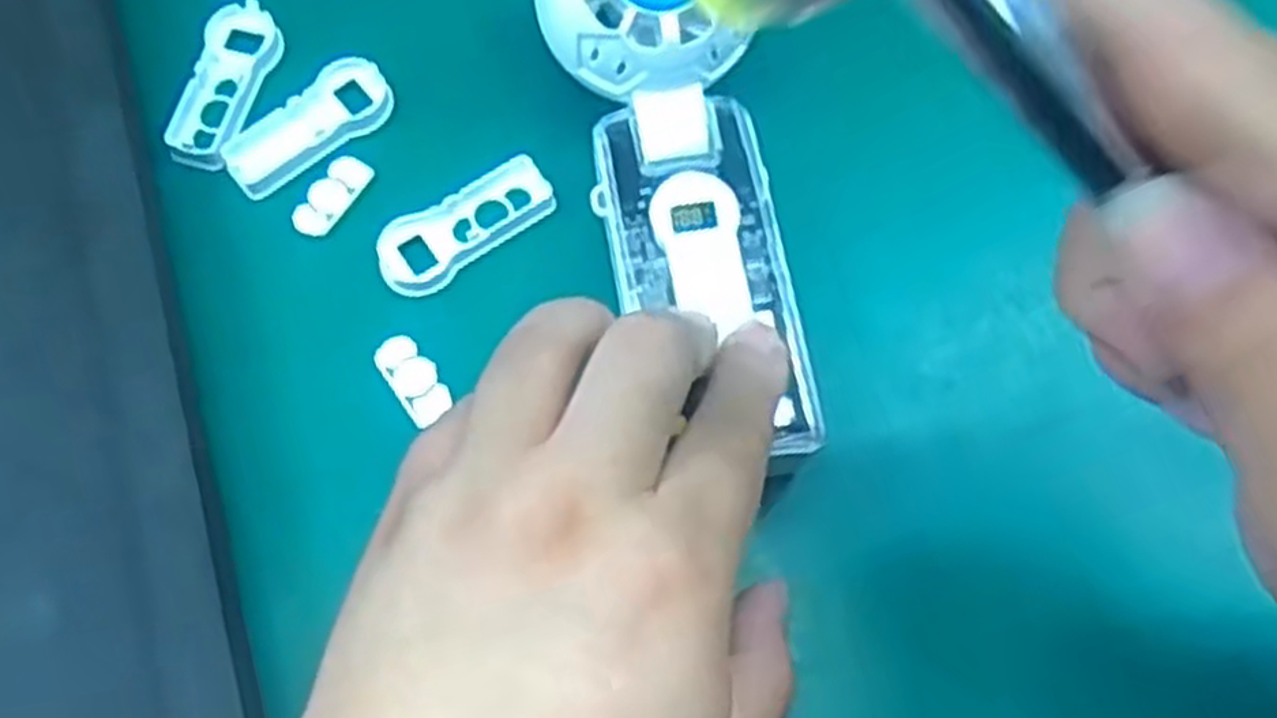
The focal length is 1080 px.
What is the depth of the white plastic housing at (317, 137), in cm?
33.6
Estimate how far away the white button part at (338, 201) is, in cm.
33.1
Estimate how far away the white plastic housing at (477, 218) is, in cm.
32.5
